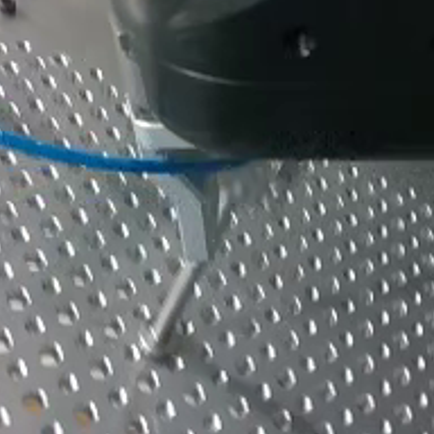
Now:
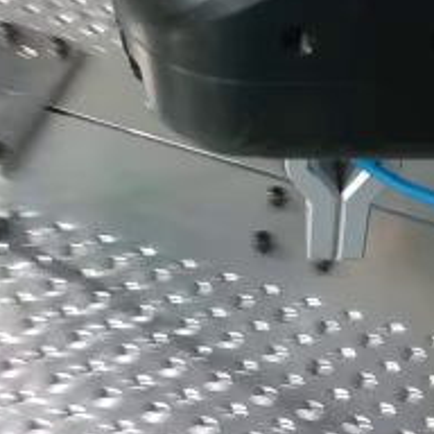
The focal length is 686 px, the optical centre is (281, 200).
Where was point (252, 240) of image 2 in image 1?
out of view
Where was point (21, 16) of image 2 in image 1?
out of view
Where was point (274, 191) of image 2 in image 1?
out of view
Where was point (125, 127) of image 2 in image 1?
out of view
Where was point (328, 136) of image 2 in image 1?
on the gripper
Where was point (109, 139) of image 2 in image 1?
out of view
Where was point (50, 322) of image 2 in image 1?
out of view
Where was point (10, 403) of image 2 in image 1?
out of view
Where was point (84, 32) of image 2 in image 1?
out of view
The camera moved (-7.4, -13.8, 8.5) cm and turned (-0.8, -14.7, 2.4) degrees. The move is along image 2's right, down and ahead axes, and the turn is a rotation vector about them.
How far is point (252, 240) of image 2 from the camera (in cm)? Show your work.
In image 1: out of view, so can't triangulate
Estimated depth ~ 33.5 cm
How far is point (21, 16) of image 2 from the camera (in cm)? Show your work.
In image 1: out of view, so can't triangulate
Estimated depth ~ 40.8 cm
